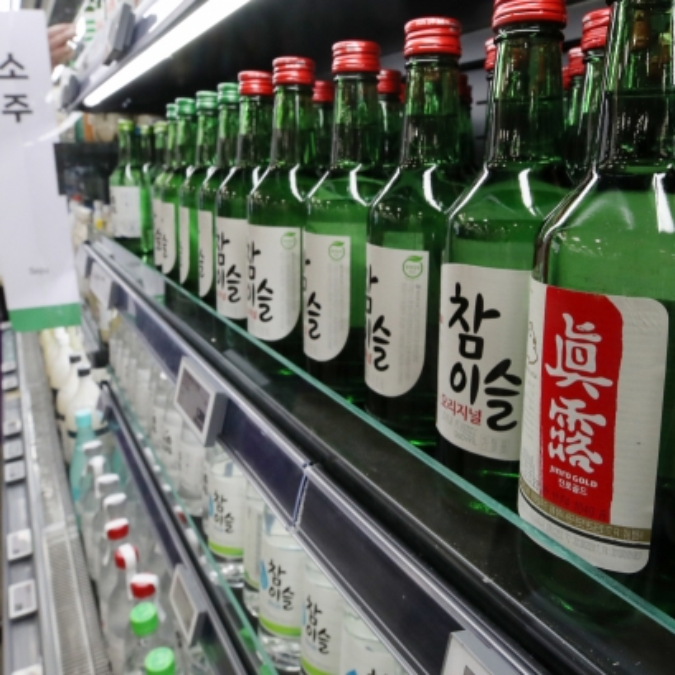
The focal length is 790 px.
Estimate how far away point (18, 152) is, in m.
0.736
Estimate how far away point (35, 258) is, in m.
0.779
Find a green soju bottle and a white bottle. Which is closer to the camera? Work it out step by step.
Green soju bottle: pixel (413, 235), depth ≈ 41.6 cm
White bottle: pixel (281, 593), depth ≈ 53.4 cm
Comparison: 41.6 < 53.4
Answer: green soju bottle
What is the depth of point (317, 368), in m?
0.487
